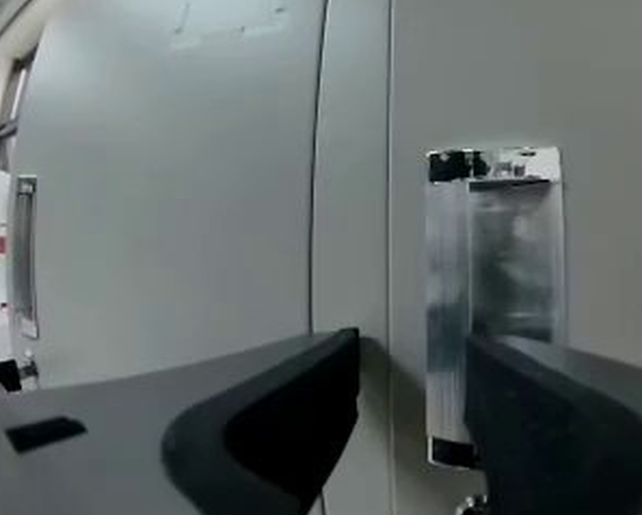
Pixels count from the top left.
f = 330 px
The 3D distance between the surface at (x=599, y=219) and the surface at (x=442, y=91) comes to 0.07 m.
The surface at (x=228, y=128) appears at a camera distance of 0.13 m.
The surface at (x=442, y=91) is at a depth of 0.09 m.
Seen from the camera, the surface at (x=563, y=29) lies at a depth of 0.07 m.
Looking at the surface at (x=370, y=342) and the surface at (x=599, y=219), the camera sits closer to the surface at (x=599, y=219).
Relative to the camera, the surface at (x=593, y=176) sits at a depth of 0.07 m.
